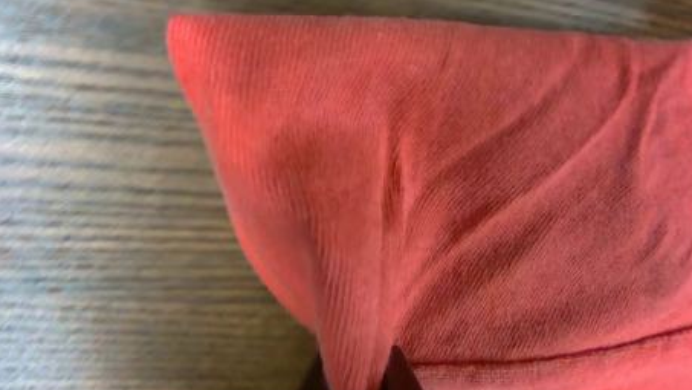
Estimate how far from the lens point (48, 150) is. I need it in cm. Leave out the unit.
7.7
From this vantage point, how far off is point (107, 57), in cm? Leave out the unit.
7.6
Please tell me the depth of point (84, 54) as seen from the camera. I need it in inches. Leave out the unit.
2.9
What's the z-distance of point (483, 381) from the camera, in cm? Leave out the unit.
10.0
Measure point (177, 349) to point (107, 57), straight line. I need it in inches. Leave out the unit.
2.0
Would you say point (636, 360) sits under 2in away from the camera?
no
